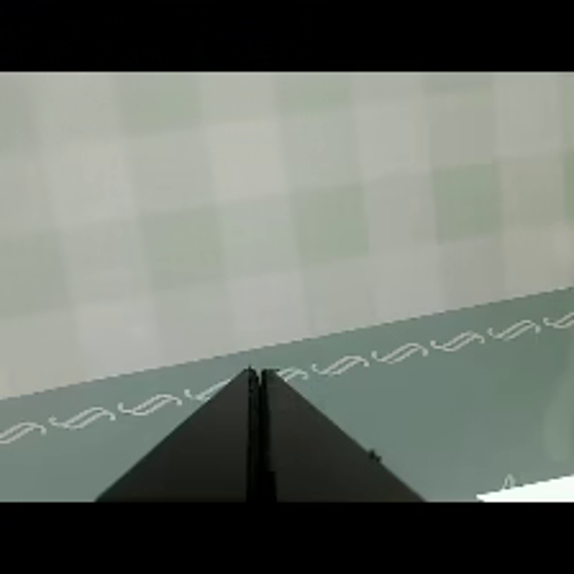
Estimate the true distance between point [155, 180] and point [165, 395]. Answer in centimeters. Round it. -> Measured in 3D, the distance from point [155, 180] to point [165, 395] is 11 centimeters.
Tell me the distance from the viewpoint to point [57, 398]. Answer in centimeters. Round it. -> From where the picture was taken, point [57, 398] is about 31 centimeters away.
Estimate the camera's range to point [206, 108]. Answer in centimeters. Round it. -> Point [206, 108] is at a depth of 30 centimeters.
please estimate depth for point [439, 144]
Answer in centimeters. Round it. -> Looking through the camera, point [439, 144] is about 33 centimeters away.
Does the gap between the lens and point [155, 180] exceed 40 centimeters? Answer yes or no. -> no
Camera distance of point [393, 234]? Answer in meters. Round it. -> In this image, the depth of point [393, 234] is roughly 0.33 meters.
